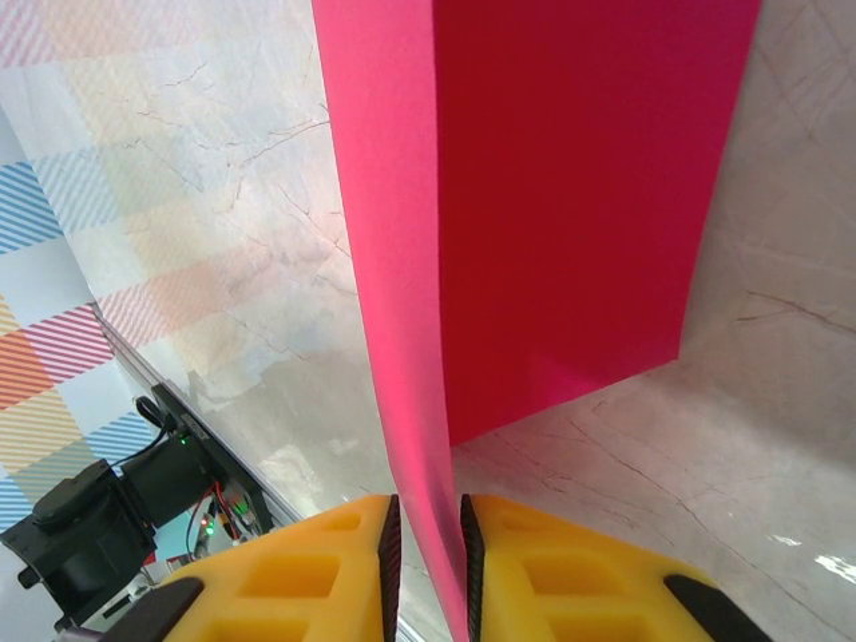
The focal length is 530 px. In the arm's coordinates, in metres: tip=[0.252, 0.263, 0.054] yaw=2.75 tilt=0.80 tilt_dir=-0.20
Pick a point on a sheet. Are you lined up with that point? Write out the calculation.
Sheet: at (562, 201)
Going straight down, the gripper lands at: (570, 397)
Error right in the image ≈ 0.002 m
Error up in the image ≈ 0.052 m
Image right, in the arm's axes = (cos(yaw), sin(yaw)) = (cos(2.75), sin(2.75)) = (-0.924, 0.382)
Image up, in the arm's axes = (-sin(yaw), cos(yaw)) = (-0.382, -0.924)
Move = error right × image right + error up × image up = 0.002 × (-0.924, 0.382) + 0.052 × (-0.382, -0.924) = (-0.022, -0.047) m
Goal = tip + move = (0.252, 0.263) + (-0.022, -0.047) = (0.230, 0.216) m
Distance to move = √((-0.022)² + (-0.047)²) = 0.052 m
Lined up (within 0.02 m)? 0.052 ≥ 0.02, so no
